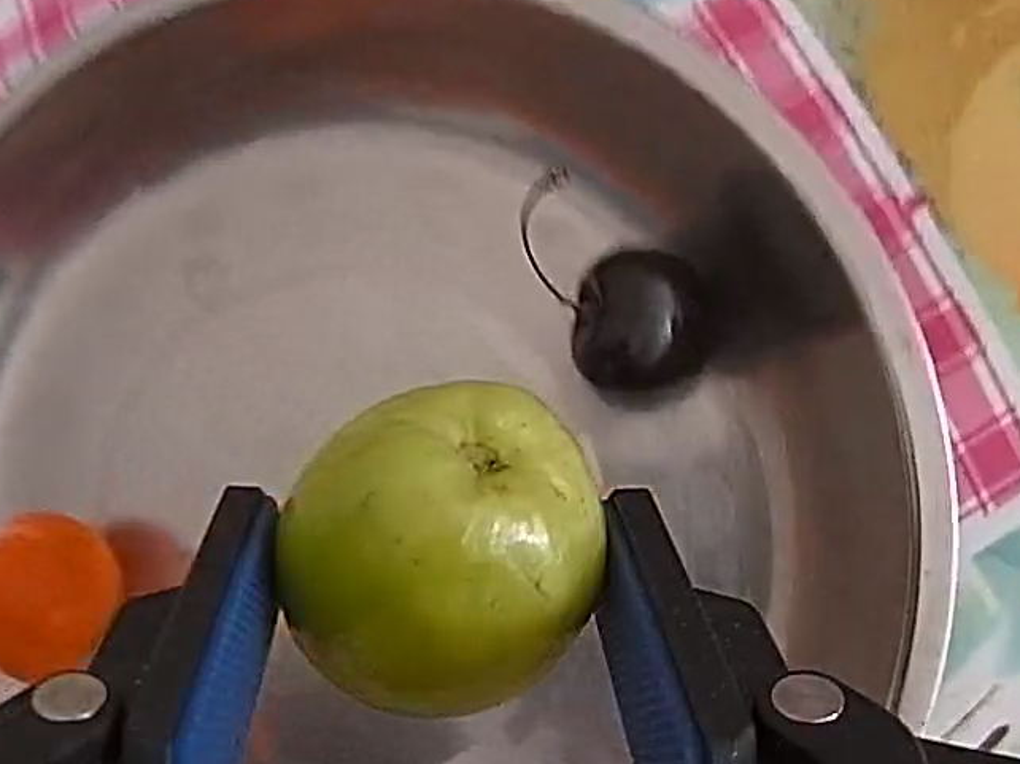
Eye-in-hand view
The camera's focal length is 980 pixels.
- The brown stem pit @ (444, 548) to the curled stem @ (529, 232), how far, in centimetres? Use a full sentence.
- Going straight from the brown stem pit @ (444, 548) to the curled stem @ (529, 232) covers 11.0 centimetres.
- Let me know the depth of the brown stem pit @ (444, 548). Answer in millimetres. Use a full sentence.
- From the lens, the brown stem pit @ (444, 548) is about 98 millimetres away.
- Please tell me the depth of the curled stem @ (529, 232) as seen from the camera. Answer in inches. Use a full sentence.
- Relative to the camera, the curled stem @ (529, 232) sits at a depth of 7.9 inches.
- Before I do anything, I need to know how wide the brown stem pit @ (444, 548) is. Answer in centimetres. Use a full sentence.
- Side to side, the width of the brown stem pit @ (444, 548) is about 3.7 centimetres.
